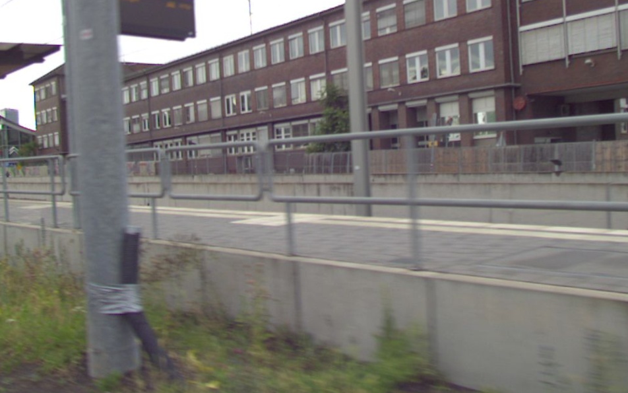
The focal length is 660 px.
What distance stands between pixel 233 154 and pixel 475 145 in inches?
1123

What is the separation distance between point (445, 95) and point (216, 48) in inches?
1134

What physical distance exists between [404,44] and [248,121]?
20195mm

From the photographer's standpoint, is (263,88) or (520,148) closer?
(520,148)

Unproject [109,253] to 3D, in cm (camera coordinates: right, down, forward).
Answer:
(-199, 54, 632)

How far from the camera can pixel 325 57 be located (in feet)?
175

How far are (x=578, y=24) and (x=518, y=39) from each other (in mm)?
3736

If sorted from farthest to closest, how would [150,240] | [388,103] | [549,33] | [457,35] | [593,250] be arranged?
[388,103] > [457,35] > [549,33] > [150,240] > [593,250]

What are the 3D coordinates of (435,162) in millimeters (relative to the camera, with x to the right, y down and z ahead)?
(7543, -2088, 41285)

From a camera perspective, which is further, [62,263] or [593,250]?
[62,263]

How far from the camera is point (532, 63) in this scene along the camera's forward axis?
40.9 meters

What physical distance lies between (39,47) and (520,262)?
11.5 metres

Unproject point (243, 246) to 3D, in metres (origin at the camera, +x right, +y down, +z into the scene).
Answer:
(-0.61, 0.42, 5.73)

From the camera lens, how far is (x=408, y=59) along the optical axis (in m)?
47.3

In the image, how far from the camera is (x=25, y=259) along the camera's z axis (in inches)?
286

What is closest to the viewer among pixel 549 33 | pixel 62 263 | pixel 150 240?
pixel 150 240

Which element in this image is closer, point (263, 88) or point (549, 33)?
point (549, 33)

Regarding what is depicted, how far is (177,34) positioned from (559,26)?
117 feet

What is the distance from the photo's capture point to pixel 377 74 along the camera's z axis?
49735 mm

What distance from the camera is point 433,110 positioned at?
45431 millimetres

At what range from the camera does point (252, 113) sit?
61.9 meters

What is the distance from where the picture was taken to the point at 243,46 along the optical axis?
6235 centimetres

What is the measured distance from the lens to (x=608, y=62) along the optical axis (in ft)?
124
